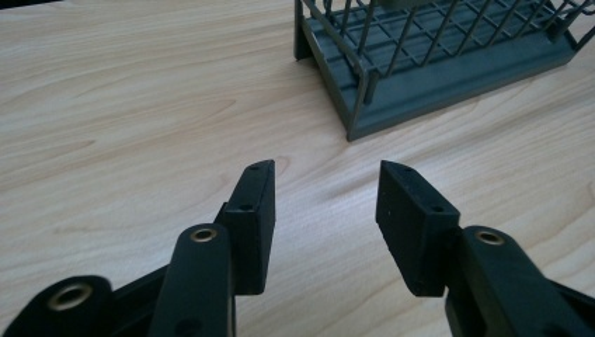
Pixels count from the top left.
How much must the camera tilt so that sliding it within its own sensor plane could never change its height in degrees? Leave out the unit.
32
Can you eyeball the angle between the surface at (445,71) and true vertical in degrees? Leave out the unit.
69
